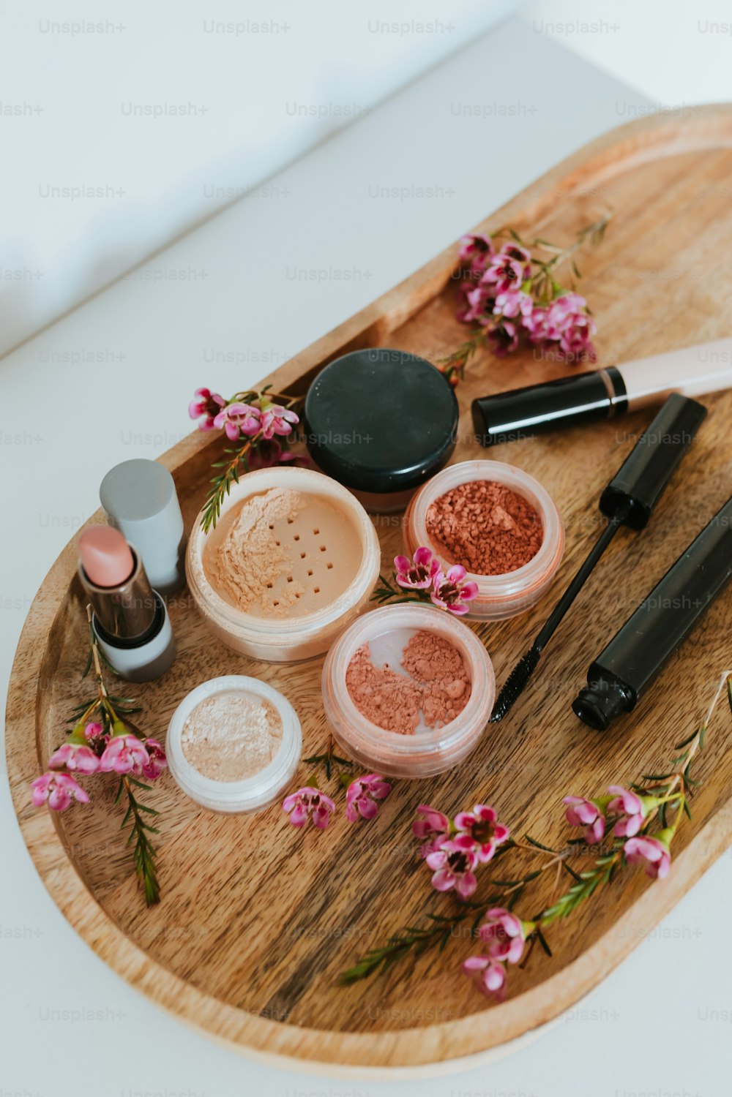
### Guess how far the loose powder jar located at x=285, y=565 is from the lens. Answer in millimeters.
Roughly 435 millimeters from the viewpoint.

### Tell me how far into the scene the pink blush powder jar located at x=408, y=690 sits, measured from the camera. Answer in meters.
The pink blush powder jar located at x=408, y=690 sits about 0.415 meters away.

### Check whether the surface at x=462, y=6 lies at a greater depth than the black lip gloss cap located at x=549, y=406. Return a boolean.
True

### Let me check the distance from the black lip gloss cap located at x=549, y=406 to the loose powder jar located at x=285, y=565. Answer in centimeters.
About 10.1 centimeters.

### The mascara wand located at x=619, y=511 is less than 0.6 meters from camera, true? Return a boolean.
True

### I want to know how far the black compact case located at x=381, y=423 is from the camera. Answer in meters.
0.450 meters, roughly.

